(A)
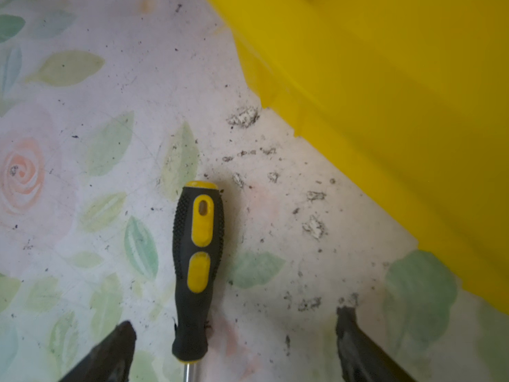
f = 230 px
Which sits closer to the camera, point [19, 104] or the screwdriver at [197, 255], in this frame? The screwdriver at [197, 255]
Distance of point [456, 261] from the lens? Roughly 4.0 in
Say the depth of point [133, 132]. Roughly 5.6 in
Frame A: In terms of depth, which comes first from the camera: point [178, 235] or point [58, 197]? Point [178, 235]
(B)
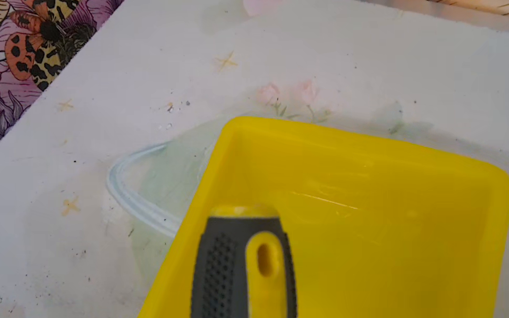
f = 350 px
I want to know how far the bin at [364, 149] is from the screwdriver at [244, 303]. Roughly 6.9 in
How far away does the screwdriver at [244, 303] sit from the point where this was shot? Roughly 2.8 in
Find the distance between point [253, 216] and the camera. Roughly 3.0 in
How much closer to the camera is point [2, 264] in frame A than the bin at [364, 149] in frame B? 3.3 in
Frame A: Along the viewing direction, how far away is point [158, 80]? Roughly 5.6 in
